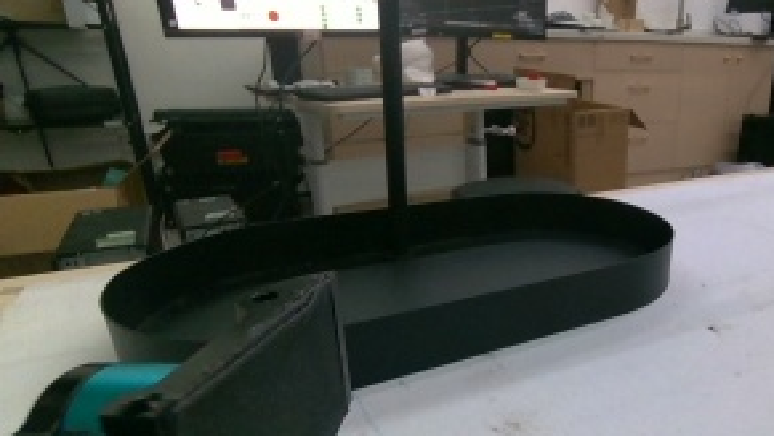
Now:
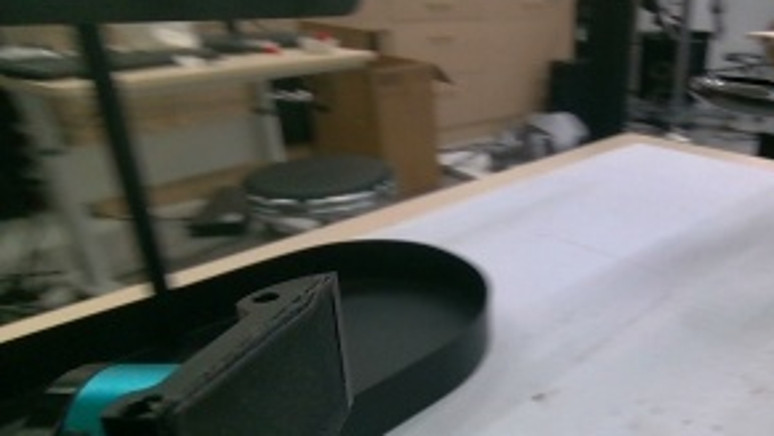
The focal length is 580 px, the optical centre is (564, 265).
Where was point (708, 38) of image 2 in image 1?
out of view
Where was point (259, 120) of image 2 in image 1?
[471, 150]
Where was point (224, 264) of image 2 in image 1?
hidden
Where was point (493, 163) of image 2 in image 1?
hidden
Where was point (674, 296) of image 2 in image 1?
out of view
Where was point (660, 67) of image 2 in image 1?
out of view
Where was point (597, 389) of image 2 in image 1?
[773, 331]
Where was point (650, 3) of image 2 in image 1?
out of view
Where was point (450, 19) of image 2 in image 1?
[650, 71]
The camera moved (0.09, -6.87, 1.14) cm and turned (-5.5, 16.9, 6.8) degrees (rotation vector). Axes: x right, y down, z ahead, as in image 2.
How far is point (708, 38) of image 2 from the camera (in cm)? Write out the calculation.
Match in image 1: out of view, so can't triangulate
Estimated depth: about 408.0 cm
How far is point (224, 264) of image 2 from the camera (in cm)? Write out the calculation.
Match in image 1: hidden, so can't triangulate
Estimated depth: about 46.0 cm
